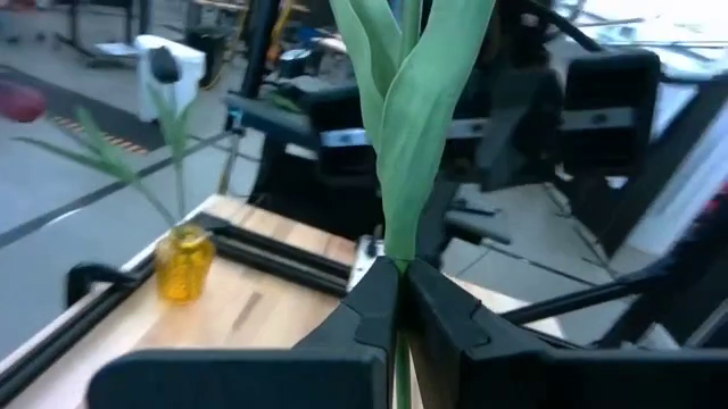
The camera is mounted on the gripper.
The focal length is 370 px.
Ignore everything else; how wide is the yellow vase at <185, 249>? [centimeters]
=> 7.0
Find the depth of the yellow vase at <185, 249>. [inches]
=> 19.0
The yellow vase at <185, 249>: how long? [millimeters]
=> 109
